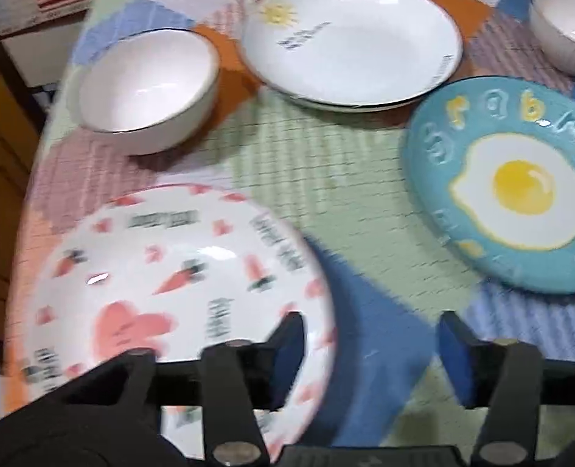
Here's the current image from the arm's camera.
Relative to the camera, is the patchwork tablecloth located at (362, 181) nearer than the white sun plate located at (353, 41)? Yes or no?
yes
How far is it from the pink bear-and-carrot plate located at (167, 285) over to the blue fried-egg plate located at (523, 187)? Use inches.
Approximately 10.5 inches.
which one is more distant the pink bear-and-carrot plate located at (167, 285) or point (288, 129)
Looks like point (288, 129).
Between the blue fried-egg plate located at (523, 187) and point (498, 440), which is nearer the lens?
Pretty sure it's point (498, 440).
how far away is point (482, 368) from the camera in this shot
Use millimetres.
Estimated at 96 millimetres.
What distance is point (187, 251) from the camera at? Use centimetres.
About 30.1 centimetres from the camera.
